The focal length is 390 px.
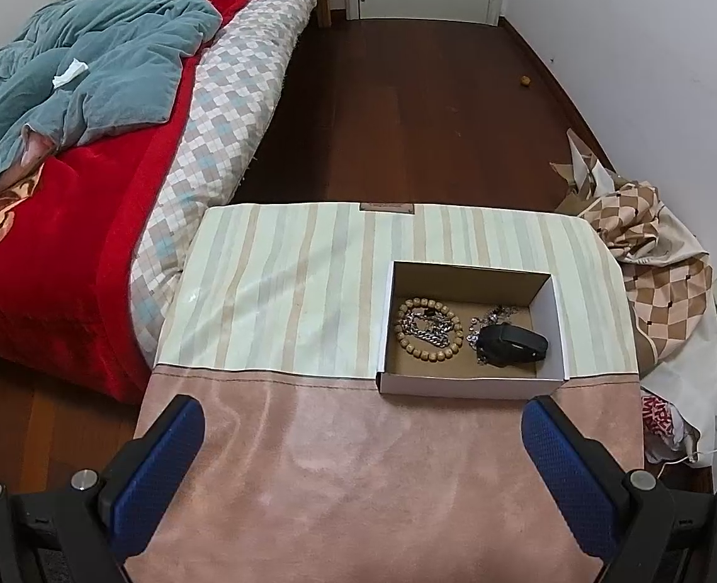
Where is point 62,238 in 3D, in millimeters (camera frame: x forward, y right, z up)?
(434, -430, 75)

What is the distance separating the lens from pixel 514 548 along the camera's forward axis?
0.29m

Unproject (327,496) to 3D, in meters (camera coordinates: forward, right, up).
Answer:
(0.332, -0.030, -0.196)

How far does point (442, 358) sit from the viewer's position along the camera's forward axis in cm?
39.5

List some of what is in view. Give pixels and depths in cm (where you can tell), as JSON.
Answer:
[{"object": "open cardboard box", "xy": [556, 320], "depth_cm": 34.5}, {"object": "wooden bead bracelet", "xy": [408, 342]}, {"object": "bed", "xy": [43, 210], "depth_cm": 47.0}, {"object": "thin necklace", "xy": [496, 312]}, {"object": "cloth-covered table", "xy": [358, 487], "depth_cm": 33.6}]

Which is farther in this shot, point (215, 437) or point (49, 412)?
point (49, 412)

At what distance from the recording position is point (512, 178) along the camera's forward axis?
3.799 ft

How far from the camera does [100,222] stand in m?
0.44

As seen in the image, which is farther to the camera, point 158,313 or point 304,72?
point 304,72

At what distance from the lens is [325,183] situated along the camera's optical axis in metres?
1.15

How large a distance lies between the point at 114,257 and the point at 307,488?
0.36 m

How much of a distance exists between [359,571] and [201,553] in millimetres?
156

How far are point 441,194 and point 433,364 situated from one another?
833mm

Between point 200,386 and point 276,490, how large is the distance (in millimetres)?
139

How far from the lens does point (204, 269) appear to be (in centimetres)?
46.7

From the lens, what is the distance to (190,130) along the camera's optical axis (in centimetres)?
58.6

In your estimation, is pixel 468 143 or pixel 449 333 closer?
pixel 449 333

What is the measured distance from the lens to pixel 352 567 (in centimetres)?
29.4
